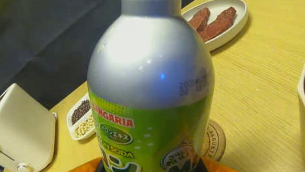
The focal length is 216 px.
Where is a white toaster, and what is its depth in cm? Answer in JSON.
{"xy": [16, 130], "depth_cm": 32.8}
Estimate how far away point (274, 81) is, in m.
0.248
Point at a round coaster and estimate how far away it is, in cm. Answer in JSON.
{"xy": [215, 140], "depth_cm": 22.6}
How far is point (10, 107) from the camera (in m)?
0.358
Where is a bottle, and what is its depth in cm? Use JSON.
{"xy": [150, 94], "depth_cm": 8.3}
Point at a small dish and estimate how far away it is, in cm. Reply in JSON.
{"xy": [82, 120], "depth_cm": 41.4}
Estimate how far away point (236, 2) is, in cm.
43.1
